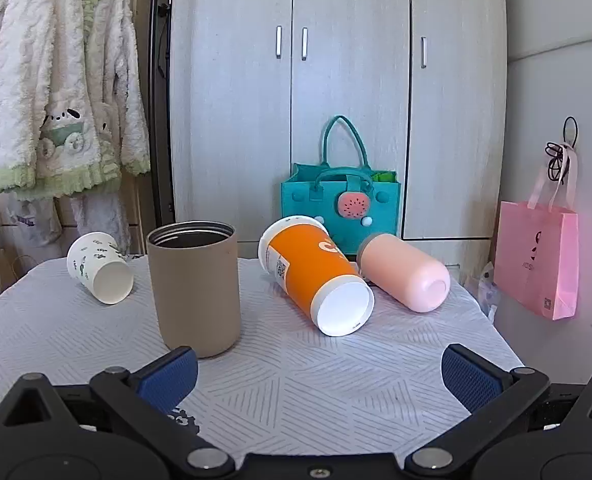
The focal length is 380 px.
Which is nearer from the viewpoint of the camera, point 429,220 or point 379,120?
point 379,120

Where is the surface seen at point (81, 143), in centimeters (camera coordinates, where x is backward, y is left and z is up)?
(-74.0, 48.4, 22.3)

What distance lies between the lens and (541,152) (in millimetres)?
913

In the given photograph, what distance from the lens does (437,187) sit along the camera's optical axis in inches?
44.20

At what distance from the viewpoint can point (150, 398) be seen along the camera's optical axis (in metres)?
0.091

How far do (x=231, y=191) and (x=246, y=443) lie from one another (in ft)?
3.046

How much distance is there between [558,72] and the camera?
779 mm

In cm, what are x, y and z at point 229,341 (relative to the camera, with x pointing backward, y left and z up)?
(-31.2, 5.7, -8.6)

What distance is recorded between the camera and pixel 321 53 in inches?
38.79

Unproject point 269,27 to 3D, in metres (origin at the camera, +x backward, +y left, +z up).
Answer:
(-0.954, 0.082, 0.601)

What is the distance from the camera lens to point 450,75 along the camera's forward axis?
101.4 centimetres

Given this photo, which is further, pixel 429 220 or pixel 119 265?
pixel 429 220

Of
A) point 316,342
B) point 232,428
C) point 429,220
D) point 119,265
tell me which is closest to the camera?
point 232,428

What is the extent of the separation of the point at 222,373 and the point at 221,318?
0.045m

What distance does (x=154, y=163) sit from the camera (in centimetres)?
101.9

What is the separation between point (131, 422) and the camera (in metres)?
0.062

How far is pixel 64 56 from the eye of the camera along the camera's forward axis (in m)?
0.658

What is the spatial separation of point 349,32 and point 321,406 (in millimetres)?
1022

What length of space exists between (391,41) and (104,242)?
37.66 inches

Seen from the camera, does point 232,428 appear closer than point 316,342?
Yes

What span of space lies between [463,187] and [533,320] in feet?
1.553

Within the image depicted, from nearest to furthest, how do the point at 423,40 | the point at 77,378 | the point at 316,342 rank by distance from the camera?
the point at 77,378, the point at 316,342, the point at 423,40

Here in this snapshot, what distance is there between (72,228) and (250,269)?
1.081 m
